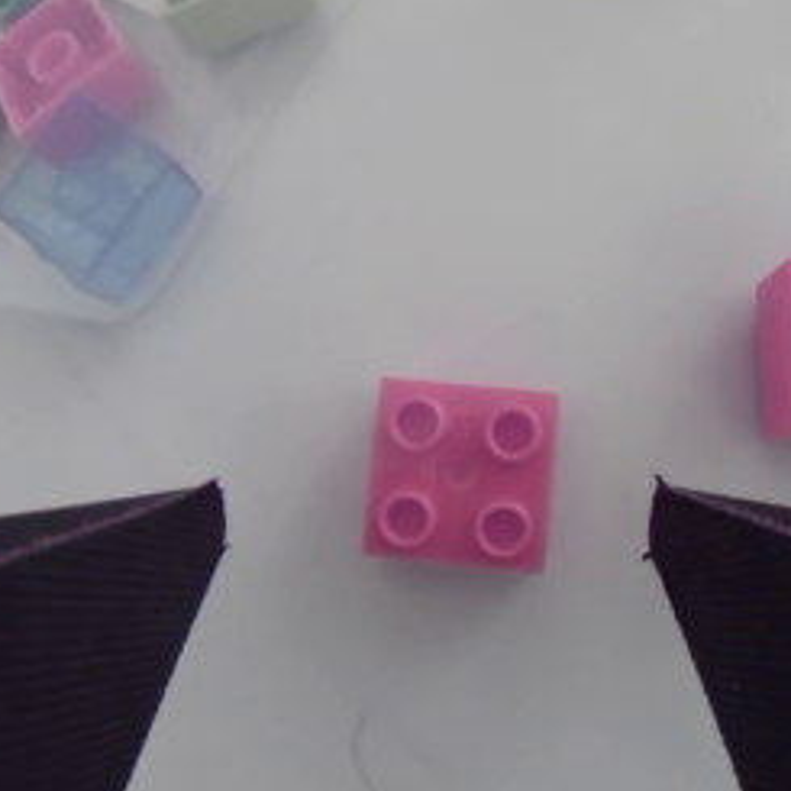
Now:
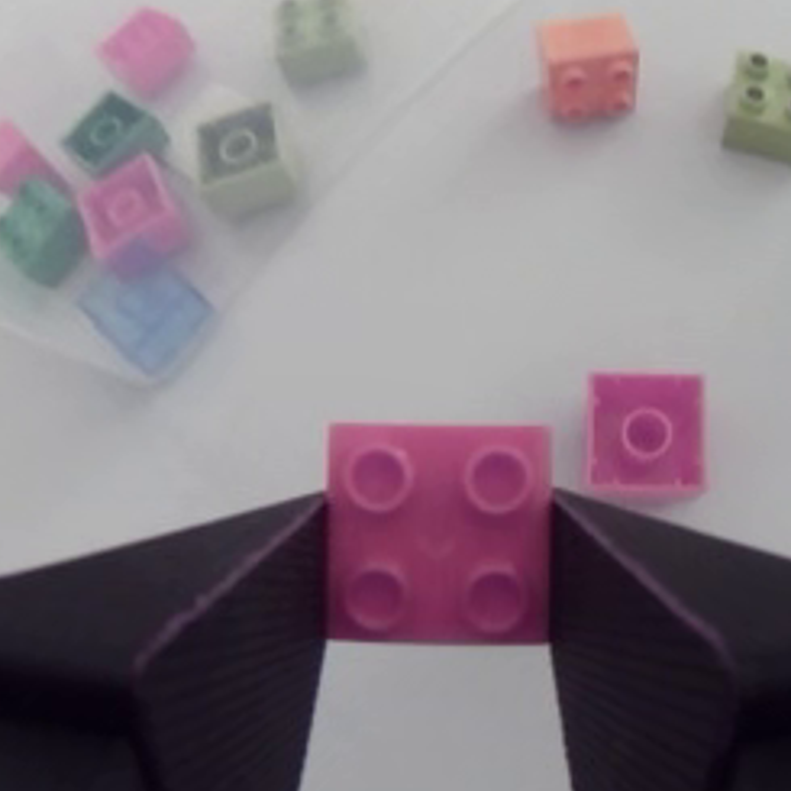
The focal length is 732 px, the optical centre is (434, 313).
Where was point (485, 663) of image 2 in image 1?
[650, 674]
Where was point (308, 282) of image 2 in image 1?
[330, 142]
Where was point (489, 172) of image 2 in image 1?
out of view
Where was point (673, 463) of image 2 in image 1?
out of view
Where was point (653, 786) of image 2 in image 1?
on the gripper
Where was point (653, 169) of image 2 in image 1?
out of view
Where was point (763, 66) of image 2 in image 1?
out of view
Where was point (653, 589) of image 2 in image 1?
on the gripper
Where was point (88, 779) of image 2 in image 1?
on the gripper
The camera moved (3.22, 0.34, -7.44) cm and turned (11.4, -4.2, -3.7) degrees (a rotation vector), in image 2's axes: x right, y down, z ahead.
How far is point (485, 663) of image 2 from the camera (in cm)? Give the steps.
Same point in image 1: (650, 674)
Lens distortion: too large to triangulate
Depth ≈ 18.2 cm
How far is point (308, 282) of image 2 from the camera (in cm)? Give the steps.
Same point in image 1: (330, 142)
Lens distortion: small
With the camera's turn undone = (330, 142) rotated by (-11.4, 4.2, 3.7) degrees = (393, 287)
Parallax in x = 393 - 308 = 85 px
Pixels from centre = 393 - 434 = -41 px
Depth = (focal length · move right - pixels from centre · move ahead) / parallax = (732 · 3.22 - (-41) · (-7.44)) / 85 = (2357.04 - 305.04) / 85 = 2052 / 85 = 24.1 cm
